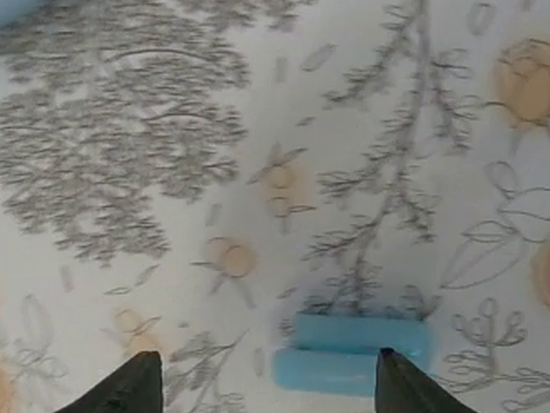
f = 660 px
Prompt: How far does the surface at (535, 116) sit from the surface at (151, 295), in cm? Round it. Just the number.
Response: 12

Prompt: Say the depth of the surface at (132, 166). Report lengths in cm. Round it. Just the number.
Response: 19

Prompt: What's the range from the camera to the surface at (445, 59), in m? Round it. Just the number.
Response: 0.16

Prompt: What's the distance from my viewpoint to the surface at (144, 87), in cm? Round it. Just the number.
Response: 18

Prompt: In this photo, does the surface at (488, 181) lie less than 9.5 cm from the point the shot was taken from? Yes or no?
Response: no

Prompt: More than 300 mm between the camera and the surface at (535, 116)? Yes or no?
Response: no

